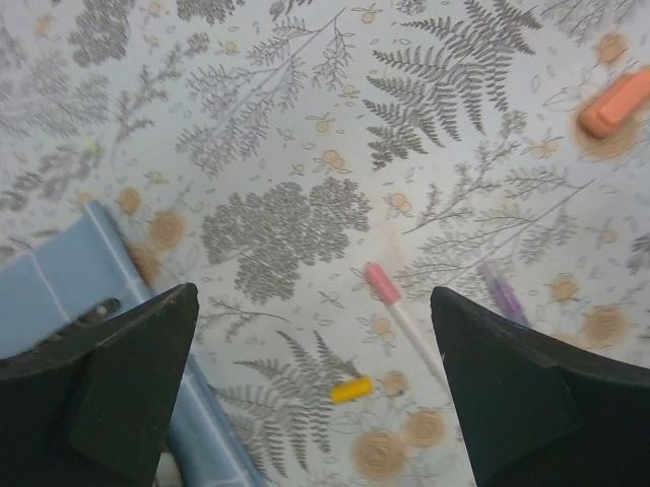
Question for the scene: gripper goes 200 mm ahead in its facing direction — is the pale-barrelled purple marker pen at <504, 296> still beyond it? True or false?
False
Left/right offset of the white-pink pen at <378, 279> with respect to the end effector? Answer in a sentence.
To be in line with the white-pink pen at <378, 279>, the fingertips should slide 45 mm right.
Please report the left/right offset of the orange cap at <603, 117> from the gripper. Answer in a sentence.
I need to move sideways to line up with the orange cap at <603, 117>, and the move is 192 mm right.
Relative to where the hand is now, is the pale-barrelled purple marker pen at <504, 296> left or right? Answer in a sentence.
Relative to my fingers, the pale-barrelled purple marker pen at <504, 296> is on my right.
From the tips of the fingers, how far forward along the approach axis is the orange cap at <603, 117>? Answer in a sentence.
The forward distance from the fingertips along the tool axis to the orange cap at <603, 117> is 155 mm.
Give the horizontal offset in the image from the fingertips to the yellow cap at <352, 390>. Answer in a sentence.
To be in line with the yellow cap at <352, 390>, the fingertips should slide 28 mm right.
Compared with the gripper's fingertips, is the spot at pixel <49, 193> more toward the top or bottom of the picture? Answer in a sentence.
The spot at pixel <49, 193> is closer to the top edge than the gripper's fingertips.
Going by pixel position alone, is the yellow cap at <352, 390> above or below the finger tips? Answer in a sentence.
In the frame, the yellow cap at <352, 390> is below the finger tips.
